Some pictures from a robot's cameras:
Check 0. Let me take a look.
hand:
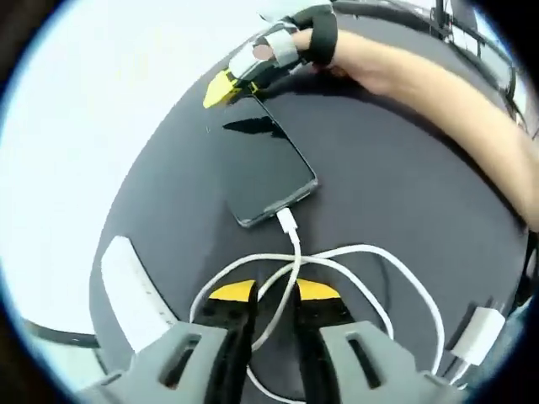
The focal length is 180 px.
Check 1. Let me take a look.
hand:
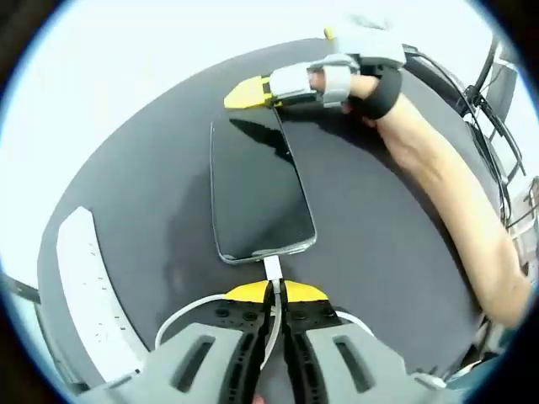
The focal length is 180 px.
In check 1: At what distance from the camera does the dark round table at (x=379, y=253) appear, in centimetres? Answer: 13.0
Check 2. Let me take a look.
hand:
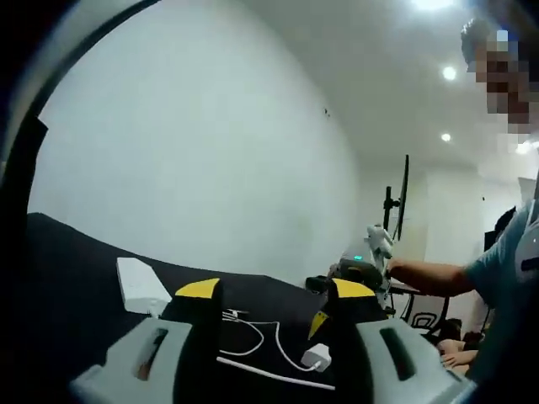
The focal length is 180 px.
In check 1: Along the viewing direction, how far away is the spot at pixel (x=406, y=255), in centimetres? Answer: 12.6
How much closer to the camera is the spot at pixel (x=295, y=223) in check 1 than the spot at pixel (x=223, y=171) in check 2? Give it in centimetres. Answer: 62.4
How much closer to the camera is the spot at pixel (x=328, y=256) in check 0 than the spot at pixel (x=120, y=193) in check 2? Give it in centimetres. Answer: 32.0
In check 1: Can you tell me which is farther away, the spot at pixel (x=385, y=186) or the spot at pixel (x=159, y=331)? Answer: spot at pixel (x=385, y=186)
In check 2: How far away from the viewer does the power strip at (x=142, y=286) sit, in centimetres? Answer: 23.2
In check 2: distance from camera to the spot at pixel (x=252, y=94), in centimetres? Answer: 86.2
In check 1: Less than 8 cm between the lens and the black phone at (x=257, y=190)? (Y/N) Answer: N
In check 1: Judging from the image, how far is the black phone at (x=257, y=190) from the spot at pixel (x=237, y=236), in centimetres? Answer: 4.4
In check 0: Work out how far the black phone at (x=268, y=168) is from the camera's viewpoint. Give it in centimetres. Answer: 16.3
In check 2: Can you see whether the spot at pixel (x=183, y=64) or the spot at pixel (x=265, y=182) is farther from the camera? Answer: spot at pixel (x=265, y=182)
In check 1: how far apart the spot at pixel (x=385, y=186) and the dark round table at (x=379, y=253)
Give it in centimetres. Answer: 7.0
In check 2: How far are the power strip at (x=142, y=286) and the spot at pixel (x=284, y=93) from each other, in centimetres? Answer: 129.0
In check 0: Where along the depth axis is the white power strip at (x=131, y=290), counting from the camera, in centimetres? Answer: 14.7
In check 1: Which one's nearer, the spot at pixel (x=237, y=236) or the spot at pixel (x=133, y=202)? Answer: spot at pixel (x=237, y=236)
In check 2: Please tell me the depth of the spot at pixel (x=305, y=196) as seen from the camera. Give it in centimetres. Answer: 128.1
